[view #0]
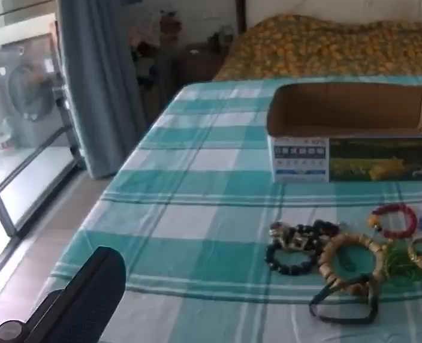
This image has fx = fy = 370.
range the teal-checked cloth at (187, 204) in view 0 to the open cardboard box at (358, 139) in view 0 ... 10.6 inches
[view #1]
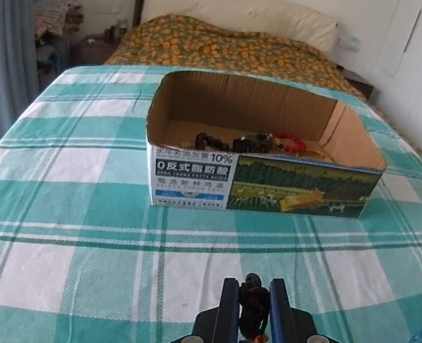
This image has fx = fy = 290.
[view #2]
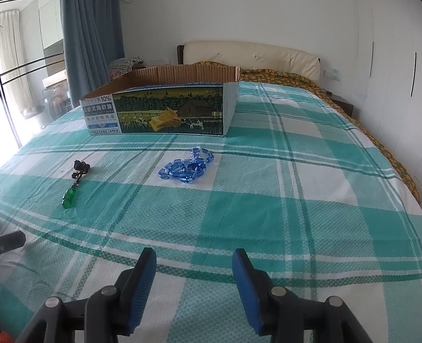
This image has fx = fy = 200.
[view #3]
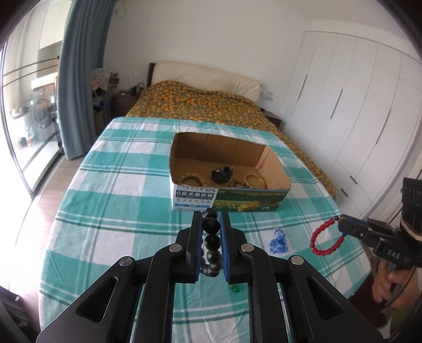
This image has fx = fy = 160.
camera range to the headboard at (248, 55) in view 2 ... 80.0 inches
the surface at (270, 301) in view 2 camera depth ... 2.6 inches
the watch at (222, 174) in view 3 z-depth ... 17.0 inches
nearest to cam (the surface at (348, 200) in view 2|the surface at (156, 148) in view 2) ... the surface at (348, 200) in view 2
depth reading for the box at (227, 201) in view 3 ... 13.7 inches
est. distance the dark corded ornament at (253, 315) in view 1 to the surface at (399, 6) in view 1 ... 127.7 inches
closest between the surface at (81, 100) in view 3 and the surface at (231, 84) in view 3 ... the surface at (81, 100) in view 3
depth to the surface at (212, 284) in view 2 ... 4.9 inches
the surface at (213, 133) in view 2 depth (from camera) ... 12.3 inches
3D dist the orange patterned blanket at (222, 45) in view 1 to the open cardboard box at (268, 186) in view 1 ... 75.5 inches
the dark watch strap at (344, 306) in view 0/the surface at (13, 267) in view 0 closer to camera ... the dark watch strap at (344, 306) in view 0
